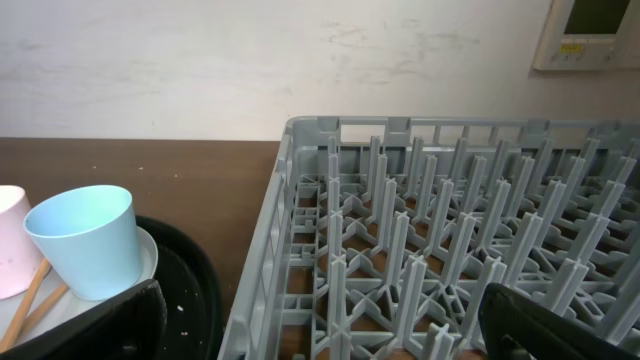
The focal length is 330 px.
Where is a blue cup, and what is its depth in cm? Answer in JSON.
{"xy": [98, 244], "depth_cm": 25.7}
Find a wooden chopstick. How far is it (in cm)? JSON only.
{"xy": [25, 303], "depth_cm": 25.2}
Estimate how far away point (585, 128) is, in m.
0.434
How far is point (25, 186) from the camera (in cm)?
48.7
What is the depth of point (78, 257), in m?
0.257
